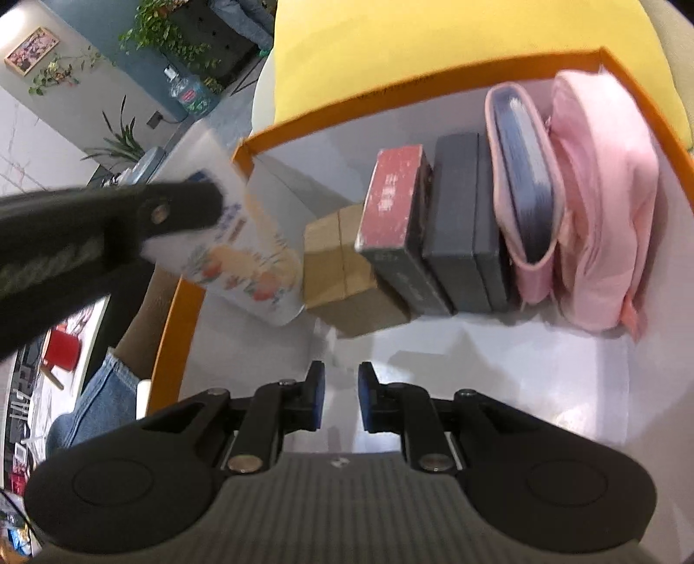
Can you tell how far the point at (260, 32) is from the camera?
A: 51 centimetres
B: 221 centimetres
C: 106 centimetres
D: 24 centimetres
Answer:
B: 221 centimetres
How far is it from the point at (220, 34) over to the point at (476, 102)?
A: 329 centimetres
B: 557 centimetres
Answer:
A: 329 centimetres
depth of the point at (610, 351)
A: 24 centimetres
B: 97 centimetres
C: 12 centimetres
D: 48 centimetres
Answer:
C: 12 centimetres
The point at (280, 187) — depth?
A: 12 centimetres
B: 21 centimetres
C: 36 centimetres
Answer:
B: 21 centimetres
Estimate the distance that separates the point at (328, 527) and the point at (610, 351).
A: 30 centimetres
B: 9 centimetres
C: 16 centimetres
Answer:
C: 16 centimetres
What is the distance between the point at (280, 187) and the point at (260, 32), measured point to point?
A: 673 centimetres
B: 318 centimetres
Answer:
B: 318 centimetres
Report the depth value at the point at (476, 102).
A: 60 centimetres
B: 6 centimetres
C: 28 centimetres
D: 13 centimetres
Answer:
D: 13 centimetres
